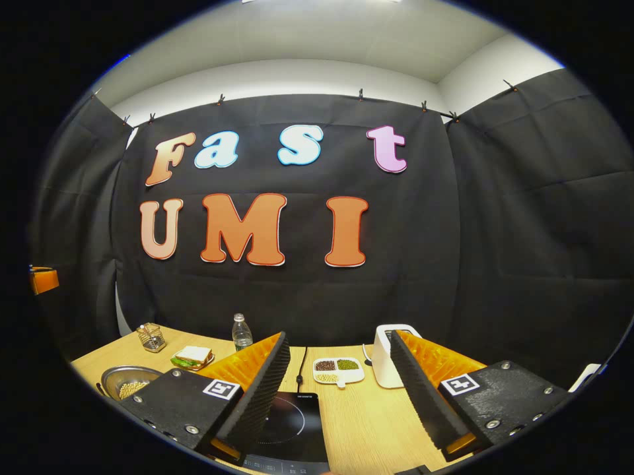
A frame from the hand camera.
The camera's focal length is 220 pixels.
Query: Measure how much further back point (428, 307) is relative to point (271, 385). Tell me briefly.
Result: About 0.720 m further away.
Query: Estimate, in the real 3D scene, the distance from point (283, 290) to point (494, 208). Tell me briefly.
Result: Straight line: 0.953 m.
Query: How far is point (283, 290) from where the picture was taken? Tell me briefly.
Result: Close to 0.805 m.
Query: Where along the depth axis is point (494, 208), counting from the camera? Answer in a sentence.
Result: I'd estimate 0.638 m.
